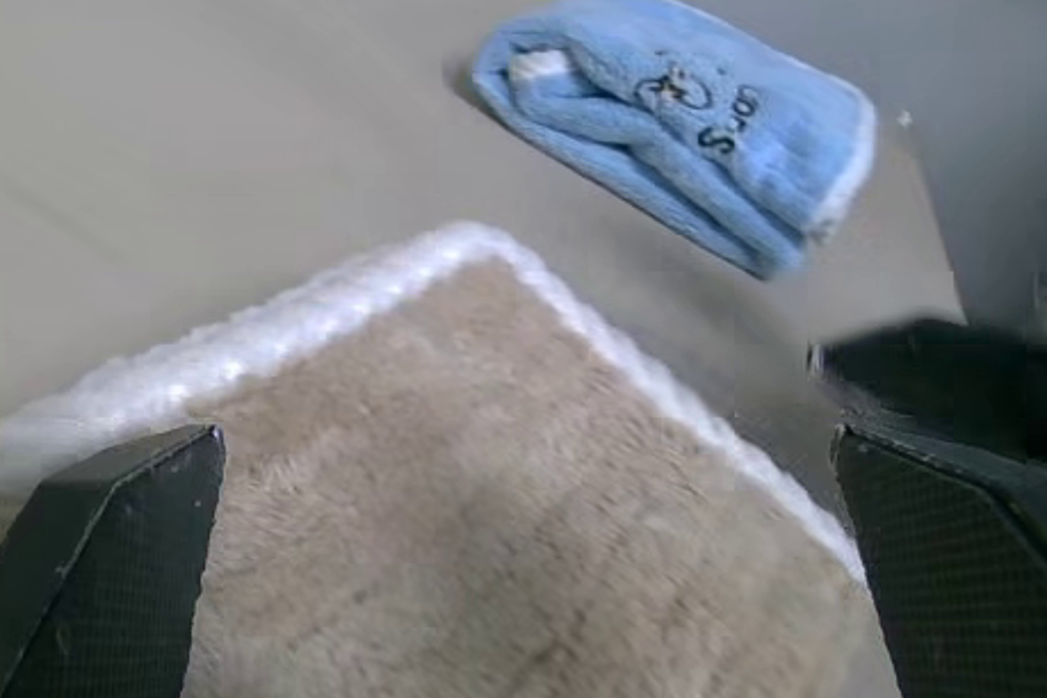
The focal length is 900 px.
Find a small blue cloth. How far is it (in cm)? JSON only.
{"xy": [744, 147], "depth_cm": 33.4}
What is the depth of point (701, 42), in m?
0.366
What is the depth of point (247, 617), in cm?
10.6
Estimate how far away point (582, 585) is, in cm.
14.0
